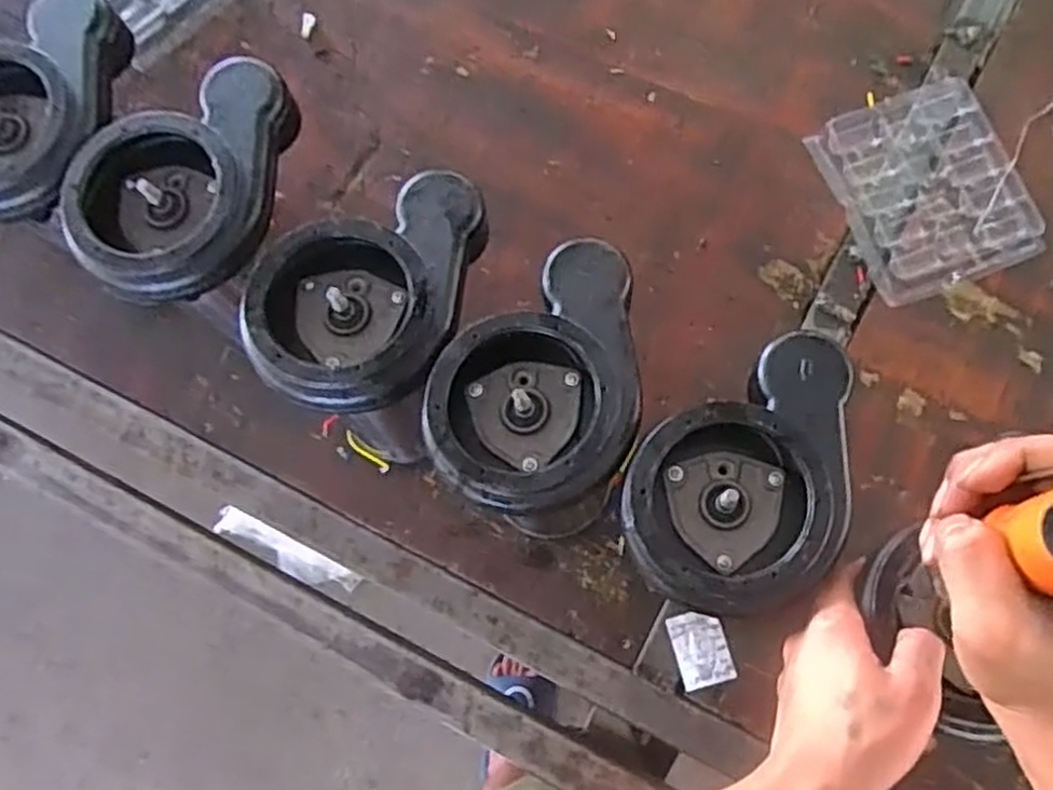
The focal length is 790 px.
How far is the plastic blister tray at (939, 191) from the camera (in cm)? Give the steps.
Edges: (883, 99), (973, 281)
True size ≈ 17.0 cm
Apparent size = √((973 − 883)² + (281 − 99)²) = 203 px
Distance = focal length × true size / apparent size = 790 × 17.0 / 203 = 66.2 cm
